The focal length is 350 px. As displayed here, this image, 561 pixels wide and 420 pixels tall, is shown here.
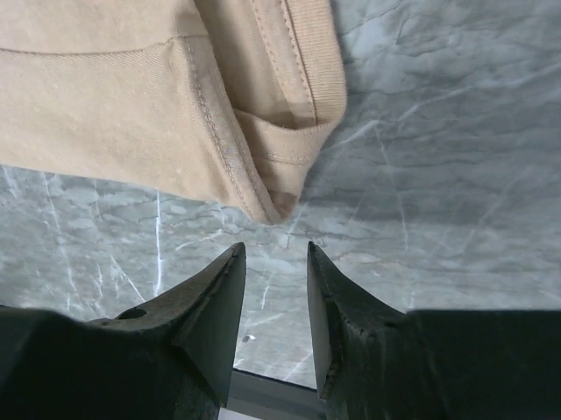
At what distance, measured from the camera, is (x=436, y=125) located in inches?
4.73

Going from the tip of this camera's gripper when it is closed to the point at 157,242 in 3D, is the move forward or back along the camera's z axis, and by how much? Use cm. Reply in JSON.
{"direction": "forward", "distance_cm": 7.1}

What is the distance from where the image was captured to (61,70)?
0.457 ft

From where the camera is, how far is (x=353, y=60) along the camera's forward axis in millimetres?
113

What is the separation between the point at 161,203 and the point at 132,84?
76 millimetres

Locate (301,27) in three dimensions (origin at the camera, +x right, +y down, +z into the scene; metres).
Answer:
(0.004, -0.057, 0.108)

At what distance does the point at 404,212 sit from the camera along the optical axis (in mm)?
149

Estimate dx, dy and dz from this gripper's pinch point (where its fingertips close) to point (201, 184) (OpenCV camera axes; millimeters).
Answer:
(-33, -29, 5)

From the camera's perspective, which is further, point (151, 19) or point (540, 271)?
point (540, 271)

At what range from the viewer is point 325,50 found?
0.363 feet

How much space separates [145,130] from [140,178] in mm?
31

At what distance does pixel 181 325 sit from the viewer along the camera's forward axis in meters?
0.068

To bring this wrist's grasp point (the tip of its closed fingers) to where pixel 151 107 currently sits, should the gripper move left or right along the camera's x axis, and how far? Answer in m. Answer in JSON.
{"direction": "left", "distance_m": 0.048}

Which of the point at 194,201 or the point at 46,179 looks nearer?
the point at 194,201

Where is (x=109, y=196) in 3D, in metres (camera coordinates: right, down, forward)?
(-0.105, -0.007, 0.202)

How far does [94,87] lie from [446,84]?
0.439 feet

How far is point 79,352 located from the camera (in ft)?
0.133

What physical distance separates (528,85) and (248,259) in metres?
0.155

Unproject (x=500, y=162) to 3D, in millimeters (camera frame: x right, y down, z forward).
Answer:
(77, -17, 122)

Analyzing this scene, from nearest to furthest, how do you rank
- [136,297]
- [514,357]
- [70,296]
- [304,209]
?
[514,357] < [304,209] < [136,297] < [70,296]

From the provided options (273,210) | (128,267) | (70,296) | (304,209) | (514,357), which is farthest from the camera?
(70,296)

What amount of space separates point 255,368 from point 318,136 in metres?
0.262

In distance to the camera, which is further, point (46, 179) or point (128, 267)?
point (128, 267)

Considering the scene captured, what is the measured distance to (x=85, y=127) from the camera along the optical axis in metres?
0.156

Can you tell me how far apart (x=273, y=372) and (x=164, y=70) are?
0.274m

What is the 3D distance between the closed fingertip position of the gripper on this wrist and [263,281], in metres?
0.072

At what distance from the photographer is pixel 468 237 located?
0.148 m
